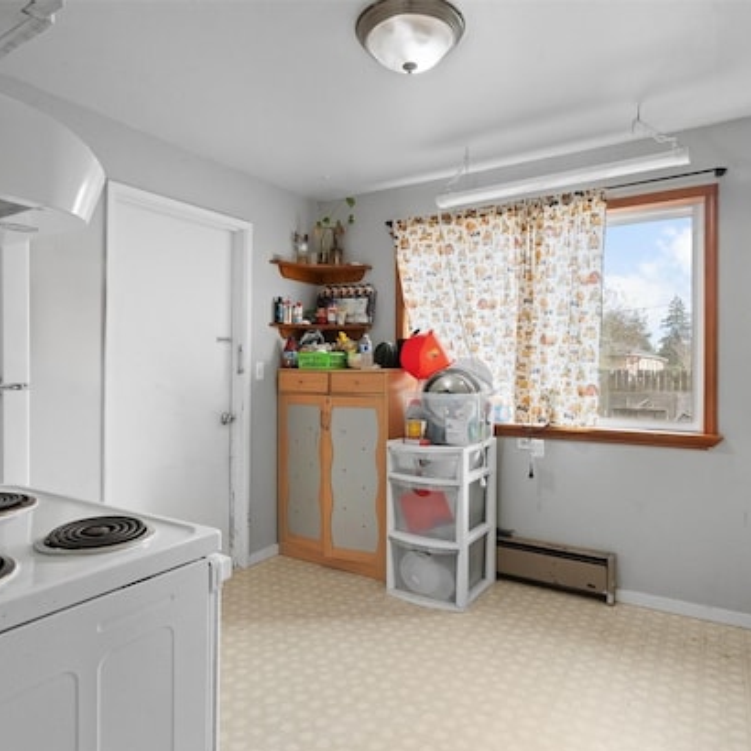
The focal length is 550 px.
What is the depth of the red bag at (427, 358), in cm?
323.8
